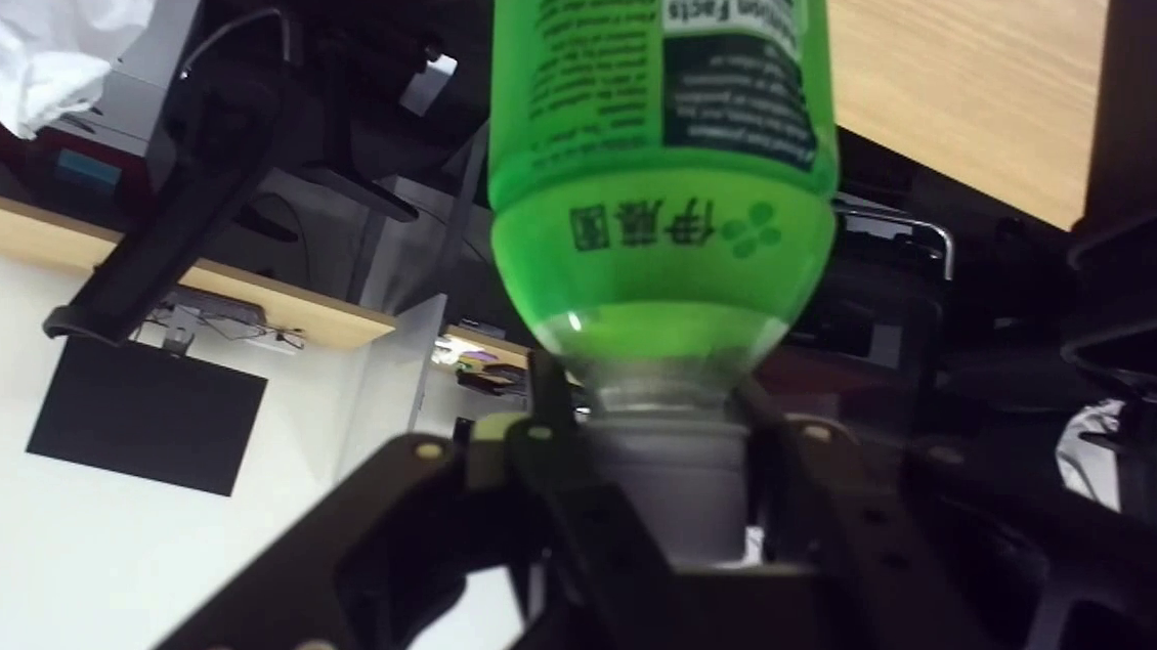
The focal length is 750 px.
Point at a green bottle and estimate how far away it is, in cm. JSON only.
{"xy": [663, 159], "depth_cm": 13.4}
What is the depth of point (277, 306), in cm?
213.4
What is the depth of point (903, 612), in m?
0.08
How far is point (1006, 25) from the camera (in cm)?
45.0
